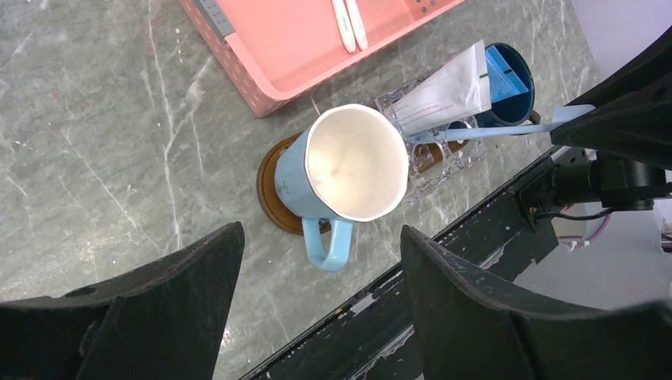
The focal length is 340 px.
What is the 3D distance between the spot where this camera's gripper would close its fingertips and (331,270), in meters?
0.102

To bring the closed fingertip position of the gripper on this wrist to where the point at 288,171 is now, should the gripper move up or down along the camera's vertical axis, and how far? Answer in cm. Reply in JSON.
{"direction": "up", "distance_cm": 3.3}

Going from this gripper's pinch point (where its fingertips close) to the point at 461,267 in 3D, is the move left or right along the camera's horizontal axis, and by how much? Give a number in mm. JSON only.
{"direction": "right", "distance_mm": 41}

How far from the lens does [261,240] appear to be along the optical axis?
1.118ft

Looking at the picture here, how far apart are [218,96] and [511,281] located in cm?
45.0

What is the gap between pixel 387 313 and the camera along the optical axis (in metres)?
0.391

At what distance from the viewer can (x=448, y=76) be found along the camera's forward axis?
25.0 centimetres

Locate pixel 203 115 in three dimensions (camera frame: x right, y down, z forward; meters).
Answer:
(-0.127, -0.074, 0.330)

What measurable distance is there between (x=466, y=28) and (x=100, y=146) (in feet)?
1.626

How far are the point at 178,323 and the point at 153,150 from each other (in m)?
0.261

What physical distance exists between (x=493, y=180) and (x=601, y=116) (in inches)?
11.00

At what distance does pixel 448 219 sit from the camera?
449 millimetres

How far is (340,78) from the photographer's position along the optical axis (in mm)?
401

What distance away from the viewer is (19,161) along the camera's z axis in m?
0.266

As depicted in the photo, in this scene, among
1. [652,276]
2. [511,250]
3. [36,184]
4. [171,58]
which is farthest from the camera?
[652,276]

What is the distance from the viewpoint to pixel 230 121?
0.340 meters

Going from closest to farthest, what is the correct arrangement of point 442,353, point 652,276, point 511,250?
point 442,353 → point 511,250 → point 652,276

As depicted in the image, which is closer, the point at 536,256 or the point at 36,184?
the point at 36,184

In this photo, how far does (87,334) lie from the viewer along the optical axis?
2.23 inches

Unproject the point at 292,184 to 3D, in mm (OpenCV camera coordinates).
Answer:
(-32, -6, 253)

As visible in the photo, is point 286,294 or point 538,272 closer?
point 286,294

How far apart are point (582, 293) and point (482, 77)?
507mm

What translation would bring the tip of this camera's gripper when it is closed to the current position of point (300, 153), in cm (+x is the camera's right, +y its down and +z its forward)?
(-1.7, -4.3, 7.9)

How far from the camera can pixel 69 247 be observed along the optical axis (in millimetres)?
273

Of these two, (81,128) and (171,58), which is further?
(171,58)

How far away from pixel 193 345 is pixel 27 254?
0.256 metres

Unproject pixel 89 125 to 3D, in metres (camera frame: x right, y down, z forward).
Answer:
(-0.209, -0.057, 0.289)
